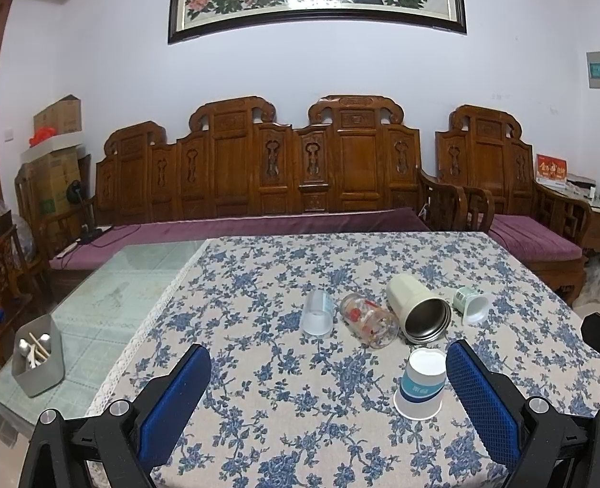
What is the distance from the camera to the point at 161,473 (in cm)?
25.5

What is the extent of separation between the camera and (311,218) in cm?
147.2

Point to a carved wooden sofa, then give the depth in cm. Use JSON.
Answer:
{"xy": [282, 186], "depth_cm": 158.5}

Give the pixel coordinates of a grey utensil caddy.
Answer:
[39, 360]

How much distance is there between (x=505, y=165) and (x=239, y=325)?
172.8cm

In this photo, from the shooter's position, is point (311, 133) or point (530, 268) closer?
point (530, 268)

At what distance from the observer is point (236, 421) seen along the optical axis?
342 mm

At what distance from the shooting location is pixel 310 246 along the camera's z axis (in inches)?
34.53

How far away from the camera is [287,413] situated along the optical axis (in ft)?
1.163

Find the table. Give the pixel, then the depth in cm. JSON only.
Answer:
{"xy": [282, 453], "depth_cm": 29.4}

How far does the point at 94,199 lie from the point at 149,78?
0.900m

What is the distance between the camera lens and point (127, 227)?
1.615 metres

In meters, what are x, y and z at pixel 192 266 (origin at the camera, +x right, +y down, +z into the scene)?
(-0.307, 0.061, 0.795)

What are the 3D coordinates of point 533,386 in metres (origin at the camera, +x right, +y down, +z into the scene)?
(0.367, 0.223, 0.313)

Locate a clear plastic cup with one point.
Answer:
[317,312]

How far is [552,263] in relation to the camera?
94.9cm

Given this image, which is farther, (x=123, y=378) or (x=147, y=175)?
(x=147, y=175)

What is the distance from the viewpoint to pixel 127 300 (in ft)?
2.145

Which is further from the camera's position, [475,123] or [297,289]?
[475,123]

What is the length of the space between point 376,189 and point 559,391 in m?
1.364

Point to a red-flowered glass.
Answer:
(371, 321)

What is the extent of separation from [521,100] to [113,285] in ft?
7.441

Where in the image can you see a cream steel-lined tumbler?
(418, 309)
